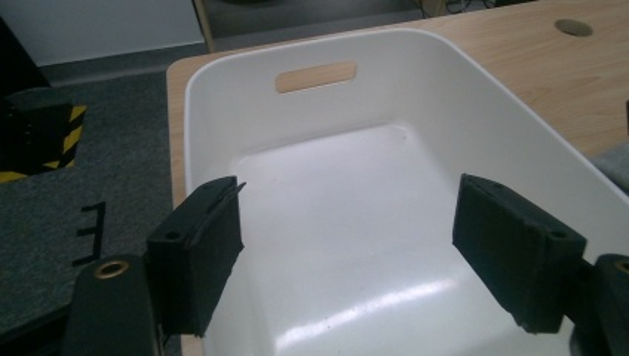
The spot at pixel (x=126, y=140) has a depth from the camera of 113.9 cm.
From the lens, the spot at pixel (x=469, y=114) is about 24.1 cm away.
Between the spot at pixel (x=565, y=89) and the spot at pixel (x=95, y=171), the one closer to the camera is the spot at pixel (x=565, y=89).
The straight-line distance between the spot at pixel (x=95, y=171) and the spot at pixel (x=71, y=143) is 18.2 cm.
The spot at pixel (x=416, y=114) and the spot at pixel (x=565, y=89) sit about 20.4 cm from each other.
